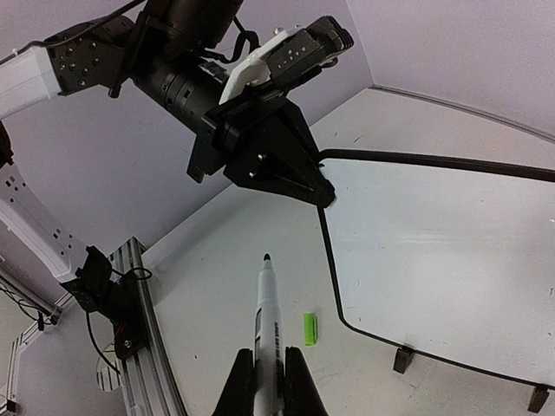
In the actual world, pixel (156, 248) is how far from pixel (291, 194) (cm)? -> I'd say 48.2 centimeters.
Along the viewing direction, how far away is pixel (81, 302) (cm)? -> Approximately 41.0 centimeters.
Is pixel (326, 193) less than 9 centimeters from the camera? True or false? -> False
